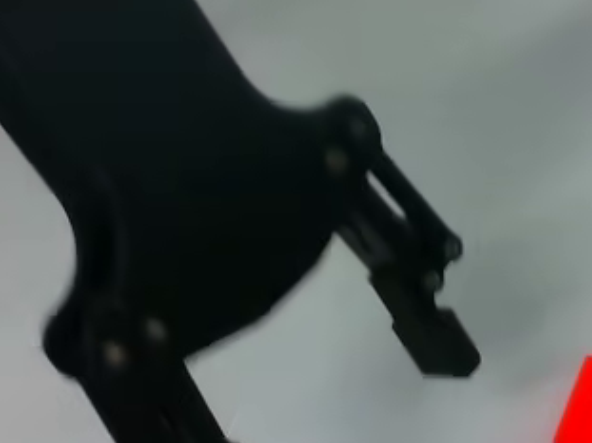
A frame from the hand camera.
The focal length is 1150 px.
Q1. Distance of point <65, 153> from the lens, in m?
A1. 0.224 meters

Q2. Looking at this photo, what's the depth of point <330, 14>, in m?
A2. 0.558 meters

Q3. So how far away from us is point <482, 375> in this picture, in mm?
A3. 356 millimeters

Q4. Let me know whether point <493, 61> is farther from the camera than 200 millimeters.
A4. Yes

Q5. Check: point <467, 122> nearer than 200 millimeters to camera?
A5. No

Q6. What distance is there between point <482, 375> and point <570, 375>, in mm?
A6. 28 millimeters

